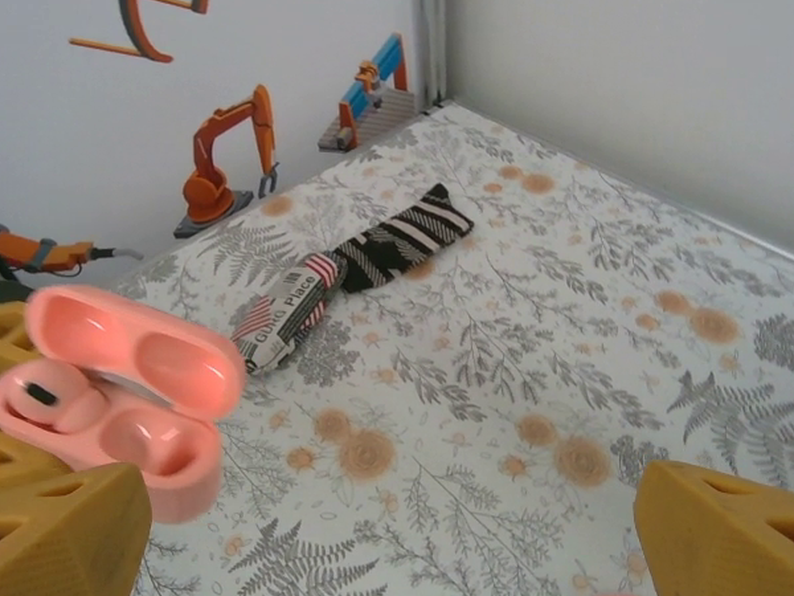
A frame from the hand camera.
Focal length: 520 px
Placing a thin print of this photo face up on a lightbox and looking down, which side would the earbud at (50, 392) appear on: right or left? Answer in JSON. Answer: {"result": "left"}
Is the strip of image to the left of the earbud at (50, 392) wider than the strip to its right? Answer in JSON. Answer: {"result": "no"}
